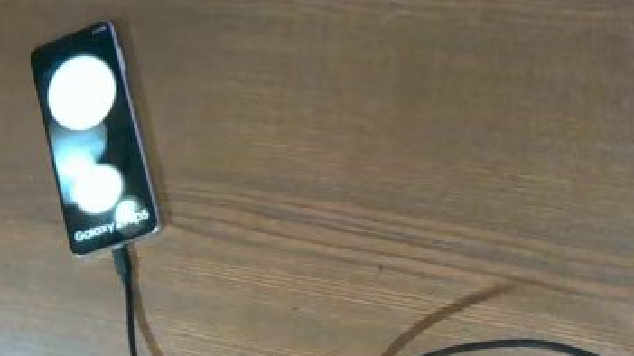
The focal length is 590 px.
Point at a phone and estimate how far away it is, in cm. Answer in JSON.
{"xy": [78, 64], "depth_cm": 43.6}
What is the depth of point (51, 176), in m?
0.436
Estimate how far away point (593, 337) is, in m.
0.354
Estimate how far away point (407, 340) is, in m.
0.374
